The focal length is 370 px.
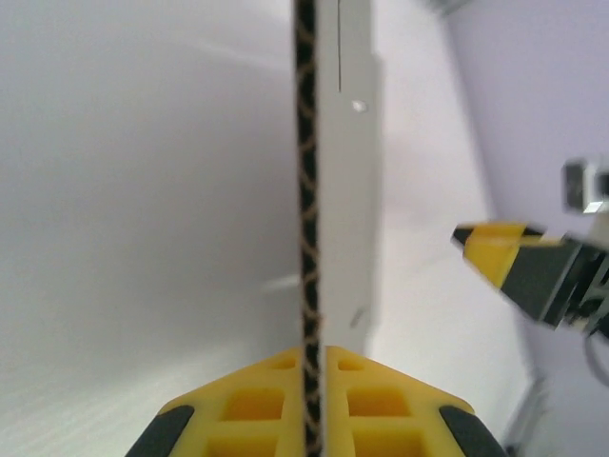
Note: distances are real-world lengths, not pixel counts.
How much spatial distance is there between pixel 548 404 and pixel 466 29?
0.730 meters

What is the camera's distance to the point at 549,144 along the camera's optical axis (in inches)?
25.36

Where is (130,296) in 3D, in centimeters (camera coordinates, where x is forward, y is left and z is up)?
(20.8, 9.6, -3.8)

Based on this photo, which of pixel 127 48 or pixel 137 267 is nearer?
pixel 137 267

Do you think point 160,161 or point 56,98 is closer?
point 56,98

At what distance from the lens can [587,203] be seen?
0.250 m

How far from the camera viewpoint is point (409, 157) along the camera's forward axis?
0.490m

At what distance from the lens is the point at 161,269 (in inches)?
8.80

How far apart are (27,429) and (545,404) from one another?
0.815 metres

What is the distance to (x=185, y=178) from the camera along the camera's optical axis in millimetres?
247

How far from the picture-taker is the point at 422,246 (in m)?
0.466

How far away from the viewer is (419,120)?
53.6cm

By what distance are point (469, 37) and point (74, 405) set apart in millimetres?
819

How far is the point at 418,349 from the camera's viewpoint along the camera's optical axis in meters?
0.411

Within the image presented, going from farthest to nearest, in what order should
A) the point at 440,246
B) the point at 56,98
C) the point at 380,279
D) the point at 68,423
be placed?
1. the point at 440,246
2. the point at 380,279
3. the point at 56,98
4. the point at 68,423

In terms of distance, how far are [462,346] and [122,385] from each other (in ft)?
1.427

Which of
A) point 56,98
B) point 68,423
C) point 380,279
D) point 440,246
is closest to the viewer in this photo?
point 68,423

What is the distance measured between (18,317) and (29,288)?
13 mm

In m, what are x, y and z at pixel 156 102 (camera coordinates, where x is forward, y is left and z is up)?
(0.243, 0.095, 0.083)

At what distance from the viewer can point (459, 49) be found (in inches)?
28.45

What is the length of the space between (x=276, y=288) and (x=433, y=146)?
0.384 metres

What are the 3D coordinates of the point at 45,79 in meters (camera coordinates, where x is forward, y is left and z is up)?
(0.199, 0.138, 0.080)
